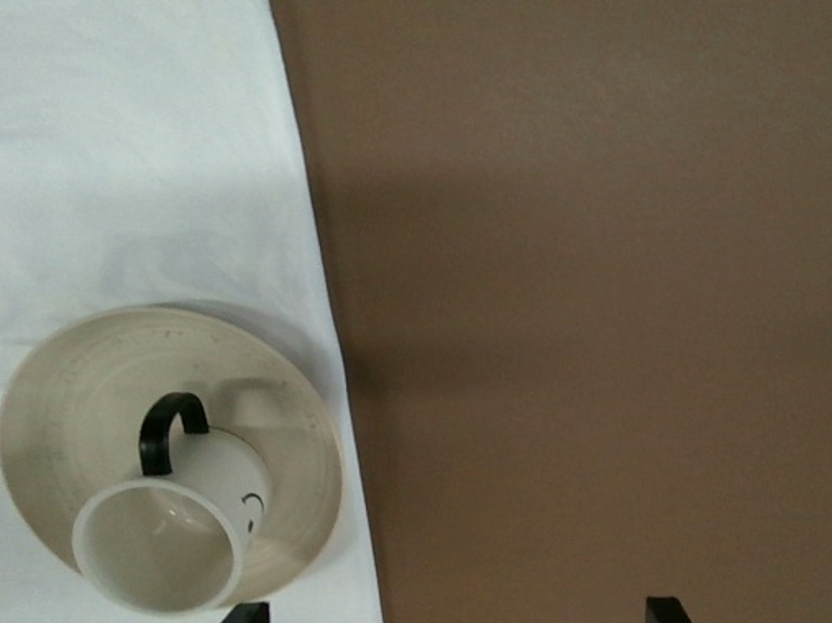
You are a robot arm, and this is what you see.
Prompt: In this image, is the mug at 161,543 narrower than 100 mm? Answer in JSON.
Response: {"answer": true}

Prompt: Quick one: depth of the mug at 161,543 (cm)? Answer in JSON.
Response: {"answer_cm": 44.4}

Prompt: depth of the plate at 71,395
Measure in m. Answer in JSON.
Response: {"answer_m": 0.420}

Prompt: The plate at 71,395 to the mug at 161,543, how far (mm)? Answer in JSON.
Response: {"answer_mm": 117}

